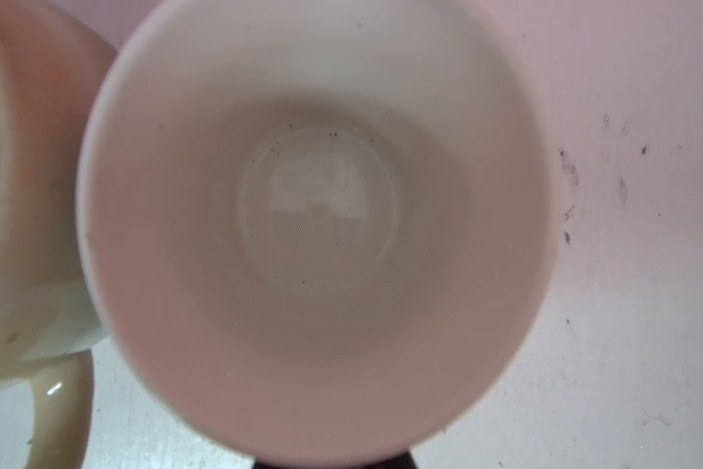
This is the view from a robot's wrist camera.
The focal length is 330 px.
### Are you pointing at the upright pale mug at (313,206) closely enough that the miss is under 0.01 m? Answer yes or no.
no

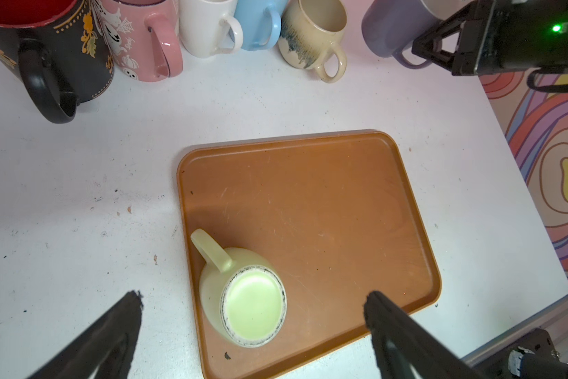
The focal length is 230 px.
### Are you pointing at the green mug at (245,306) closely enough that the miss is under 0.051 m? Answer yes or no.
no

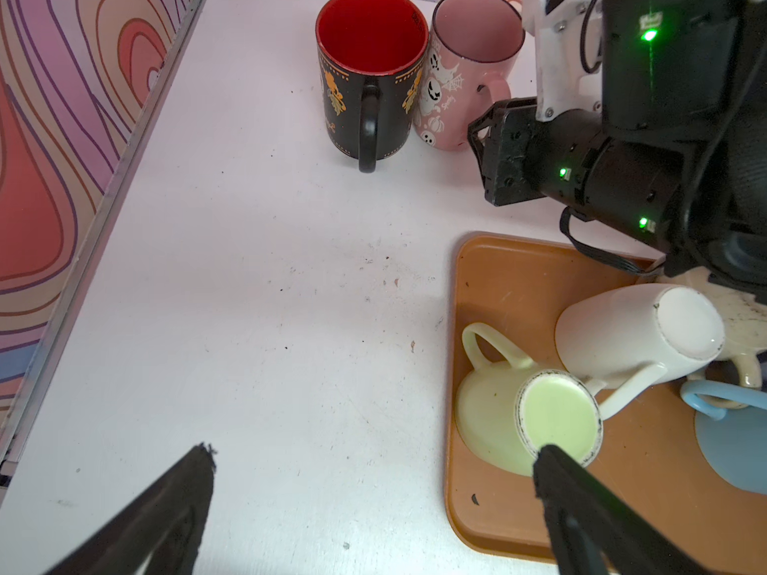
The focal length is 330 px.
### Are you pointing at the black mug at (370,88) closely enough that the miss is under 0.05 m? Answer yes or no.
no

